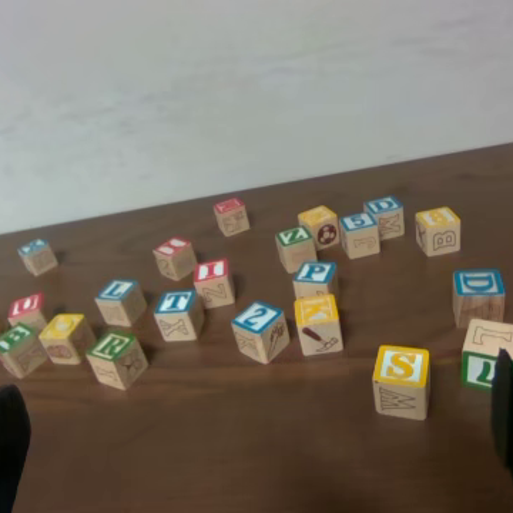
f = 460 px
**Question:** How far is the fingertip position from the block seen at <402, 364>? Answer in a sentence.
**Answer:** The block seen at <402, 364> is located 0.206 m from the end effector's fingertips.

**Question:** Estimate the distance between the camera and the red-faced cube seen at <211, 272>. Answer in a sentence.
**Answer:** Measured from the camera, the red-faced cube seen at <211, 272> is 0.410 m away.

**Question:** How far must I translate sideways so my jaws align with the red-faced cube seen at <211, 272>? Answer in a sentence.
**Answer:** Lining my fingers up with the red-faced cube seen at <211, 272> takes a sideways move of 0.039 m left.

